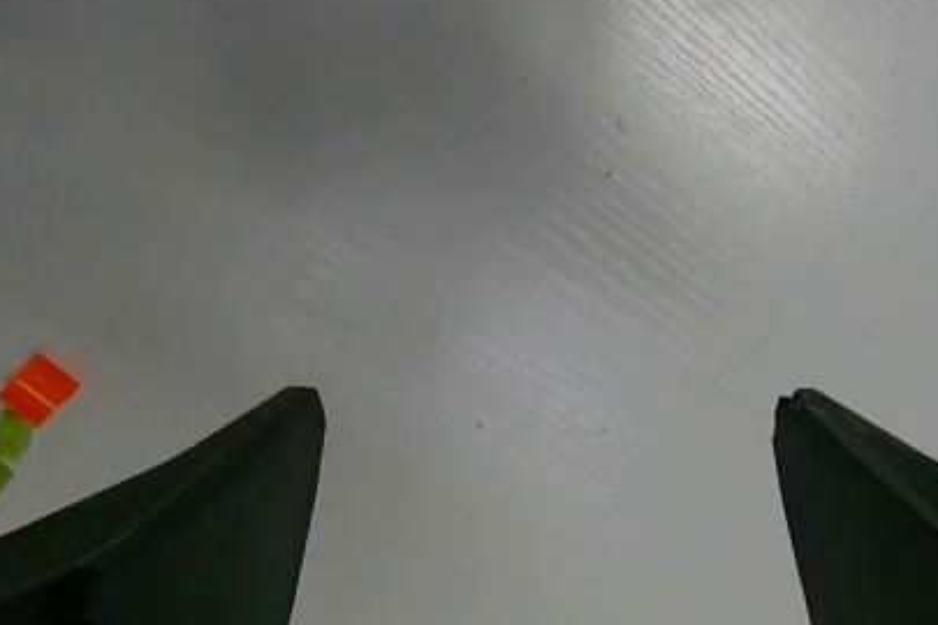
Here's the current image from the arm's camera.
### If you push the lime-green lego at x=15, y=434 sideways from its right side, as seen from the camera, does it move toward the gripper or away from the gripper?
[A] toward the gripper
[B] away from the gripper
B

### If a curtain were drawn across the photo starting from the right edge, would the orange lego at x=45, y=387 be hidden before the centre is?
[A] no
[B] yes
A

